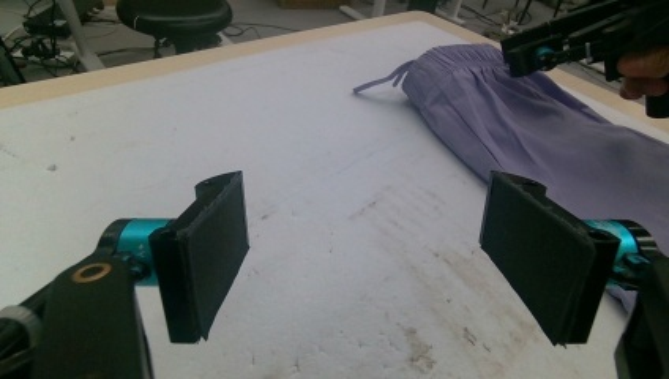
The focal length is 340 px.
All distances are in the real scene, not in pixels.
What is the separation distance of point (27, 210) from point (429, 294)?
24.5 centimetres

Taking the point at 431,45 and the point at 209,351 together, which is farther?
the point at 431,45

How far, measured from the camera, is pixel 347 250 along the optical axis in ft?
0.697

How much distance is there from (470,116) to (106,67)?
67.38 inches

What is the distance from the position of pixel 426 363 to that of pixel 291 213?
0.387 feet

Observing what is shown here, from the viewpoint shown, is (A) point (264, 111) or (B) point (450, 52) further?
(B) point (450, 52)

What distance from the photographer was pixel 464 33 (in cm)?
53.1

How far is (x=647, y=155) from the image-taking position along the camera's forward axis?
307mm

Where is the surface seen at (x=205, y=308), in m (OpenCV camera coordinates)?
(-0.029, 0.027, 0.077)

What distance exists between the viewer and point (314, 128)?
30.0 centimetres

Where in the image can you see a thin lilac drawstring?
[377,81]

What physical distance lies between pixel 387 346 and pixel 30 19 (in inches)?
88.74

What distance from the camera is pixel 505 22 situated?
2.653 m

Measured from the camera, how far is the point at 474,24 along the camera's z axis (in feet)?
8.423

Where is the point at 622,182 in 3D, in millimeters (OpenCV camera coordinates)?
(244, -6, 288)

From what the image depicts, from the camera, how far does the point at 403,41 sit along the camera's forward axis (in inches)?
18.63

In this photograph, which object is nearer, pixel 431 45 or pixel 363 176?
pixel 363 176

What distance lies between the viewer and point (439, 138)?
0.308 meters
